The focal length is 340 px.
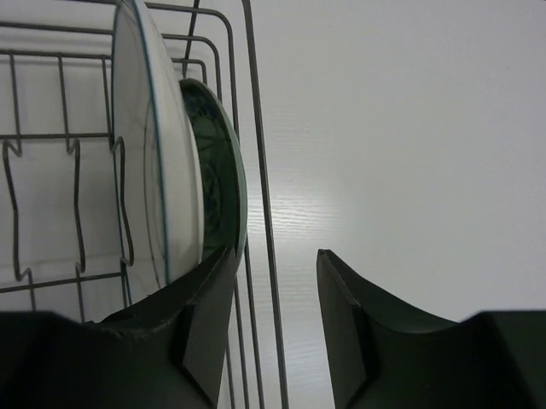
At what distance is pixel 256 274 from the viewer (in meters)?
0.317

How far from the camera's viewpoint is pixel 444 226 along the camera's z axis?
0.392 metres

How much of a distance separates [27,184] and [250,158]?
181 millimetres

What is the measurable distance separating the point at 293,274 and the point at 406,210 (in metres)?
0.151

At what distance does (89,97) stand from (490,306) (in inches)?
19.30

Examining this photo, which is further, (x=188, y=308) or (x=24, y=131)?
(x=24, y=131)

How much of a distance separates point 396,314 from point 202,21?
0.319 metres

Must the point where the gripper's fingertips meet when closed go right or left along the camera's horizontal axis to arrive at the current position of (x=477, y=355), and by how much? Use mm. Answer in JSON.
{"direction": "right", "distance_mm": 23}

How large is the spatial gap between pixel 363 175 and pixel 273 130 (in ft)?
0.357

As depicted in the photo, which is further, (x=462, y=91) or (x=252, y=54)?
(x=462, y=91)

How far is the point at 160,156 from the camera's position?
130 millimetres

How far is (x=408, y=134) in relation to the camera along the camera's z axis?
0.378 meters

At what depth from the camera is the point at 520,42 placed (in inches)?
17.36

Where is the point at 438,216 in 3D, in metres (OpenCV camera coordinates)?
(0.185, 0.010, 0.389)

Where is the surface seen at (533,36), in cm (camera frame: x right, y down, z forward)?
(34.3, -23.3, 44.8)

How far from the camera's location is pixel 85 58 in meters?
0.272

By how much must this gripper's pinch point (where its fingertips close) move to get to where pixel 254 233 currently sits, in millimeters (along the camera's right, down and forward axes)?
(-20, 2, 169)

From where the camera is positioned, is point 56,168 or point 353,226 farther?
point 353,226

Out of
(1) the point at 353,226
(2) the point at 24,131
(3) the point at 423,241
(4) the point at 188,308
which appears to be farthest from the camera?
(3) the point at 423,241

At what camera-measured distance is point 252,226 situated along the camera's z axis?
1.040ft

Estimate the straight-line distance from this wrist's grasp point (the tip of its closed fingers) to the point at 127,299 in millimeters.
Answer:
187

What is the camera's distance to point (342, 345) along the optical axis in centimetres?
8.5

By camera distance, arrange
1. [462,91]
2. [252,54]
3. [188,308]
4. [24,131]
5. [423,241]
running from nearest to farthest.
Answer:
[188,308], [24,131], [252,54], [423,241], [462,91]

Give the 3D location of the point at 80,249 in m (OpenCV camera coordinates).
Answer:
(-0.161, 0.033, 0.269)

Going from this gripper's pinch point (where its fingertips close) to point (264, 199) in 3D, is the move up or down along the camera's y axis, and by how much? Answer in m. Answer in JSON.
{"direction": "up", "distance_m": 0.030}

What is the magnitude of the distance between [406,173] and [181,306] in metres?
0.344

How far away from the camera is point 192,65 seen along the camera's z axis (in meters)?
0.302
